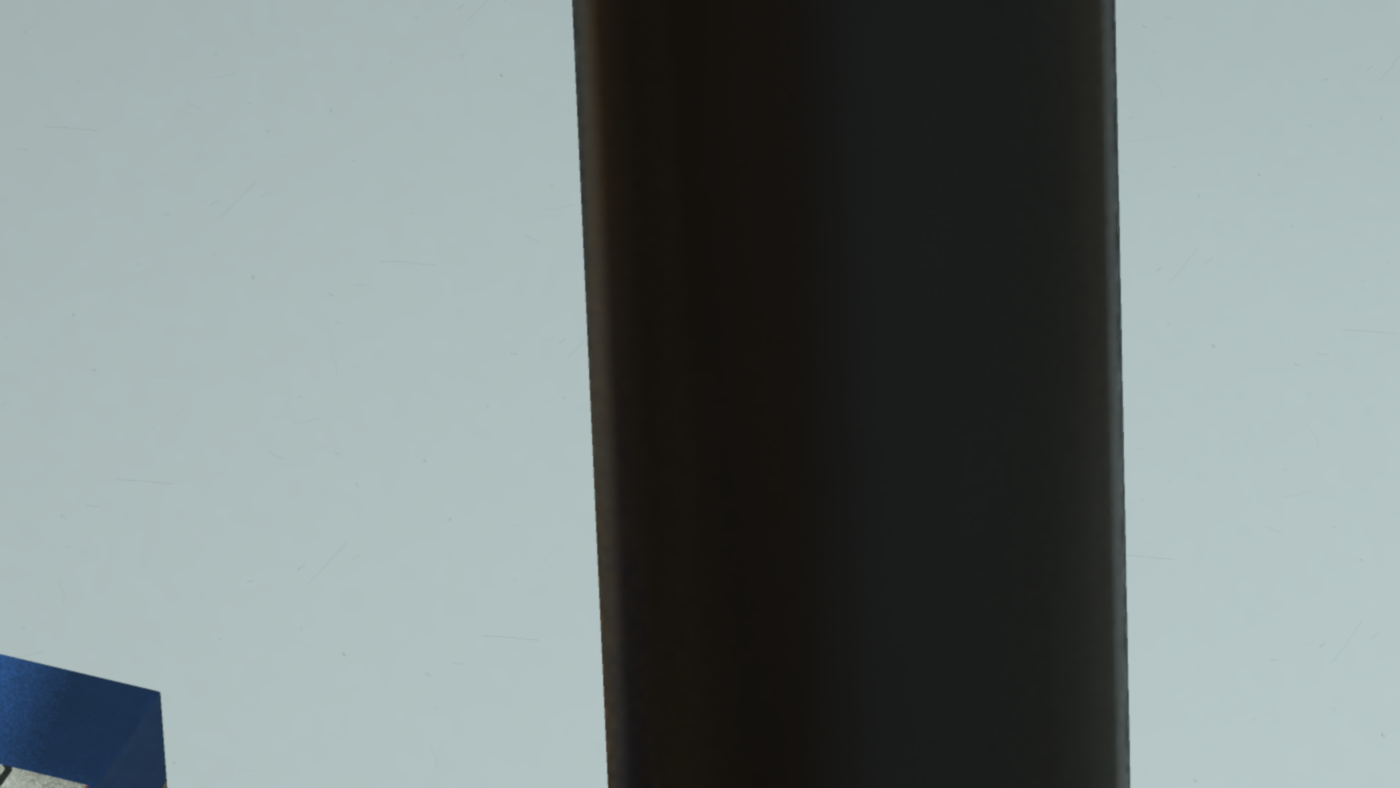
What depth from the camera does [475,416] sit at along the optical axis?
8.318 feet

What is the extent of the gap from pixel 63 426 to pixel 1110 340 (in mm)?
1694

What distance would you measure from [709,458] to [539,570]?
63.44 inches

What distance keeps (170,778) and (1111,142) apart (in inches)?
60.28

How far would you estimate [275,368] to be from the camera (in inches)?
100.83

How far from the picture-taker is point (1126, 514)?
2484 mm

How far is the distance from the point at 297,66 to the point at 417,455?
27.5 cm

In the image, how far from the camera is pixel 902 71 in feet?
2.716

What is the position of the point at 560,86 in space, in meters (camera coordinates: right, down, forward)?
(-0.058, -0.128, 2.717)

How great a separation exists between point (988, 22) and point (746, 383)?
2.24 inches

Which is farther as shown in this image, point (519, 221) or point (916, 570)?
point (519, 221)

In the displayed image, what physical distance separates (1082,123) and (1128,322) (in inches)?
68.47

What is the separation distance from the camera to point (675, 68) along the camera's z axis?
83.5 cm

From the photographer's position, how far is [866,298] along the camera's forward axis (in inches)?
32.95

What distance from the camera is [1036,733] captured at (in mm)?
863

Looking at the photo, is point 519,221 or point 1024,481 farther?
point 519,221

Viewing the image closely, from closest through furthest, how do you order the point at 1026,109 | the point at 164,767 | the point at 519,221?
the point at 1026,109 < the point at 164,767 < the point at 519,221

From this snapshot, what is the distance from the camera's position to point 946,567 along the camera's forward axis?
0.849 meters

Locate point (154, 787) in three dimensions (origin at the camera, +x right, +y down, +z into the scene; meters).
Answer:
(-0.087, 0.063, 1.044)

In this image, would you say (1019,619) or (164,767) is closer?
(1019,619)

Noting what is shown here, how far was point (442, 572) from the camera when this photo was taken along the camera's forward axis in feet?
8.063

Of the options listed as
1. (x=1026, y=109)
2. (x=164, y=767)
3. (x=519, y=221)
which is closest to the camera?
(x=1026, y=109)

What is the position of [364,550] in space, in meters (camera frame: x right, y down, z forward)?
(-0.127, 0.059, 2.469)
